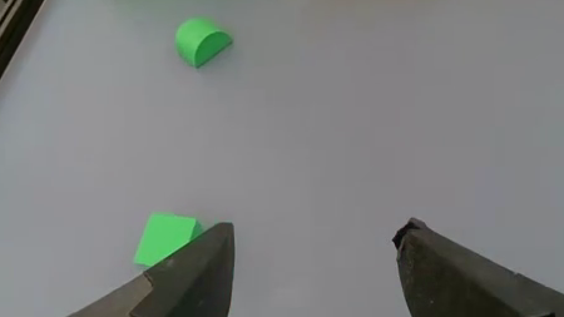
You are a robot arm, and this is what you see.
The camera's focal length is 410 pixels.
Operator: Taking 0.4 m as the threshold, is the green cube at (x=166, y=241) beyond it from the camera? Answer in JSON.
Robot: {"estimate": false}
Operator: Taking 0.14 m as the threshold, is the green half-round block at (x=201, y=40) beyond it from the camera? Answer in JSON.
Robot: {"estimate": true}
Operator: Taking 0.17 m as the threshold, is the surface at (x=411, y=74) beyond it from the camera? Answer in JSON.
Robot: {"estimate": true}
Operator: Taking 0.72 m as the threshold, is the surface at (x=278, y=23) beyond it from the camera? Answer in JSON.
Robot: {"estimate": false}
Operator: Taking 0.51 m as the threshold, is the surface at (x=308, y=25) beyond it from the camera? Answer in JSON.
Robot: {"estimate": false}
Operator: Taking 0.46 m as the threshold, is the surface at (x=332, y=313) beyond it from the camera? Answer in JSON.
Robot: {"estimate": false}
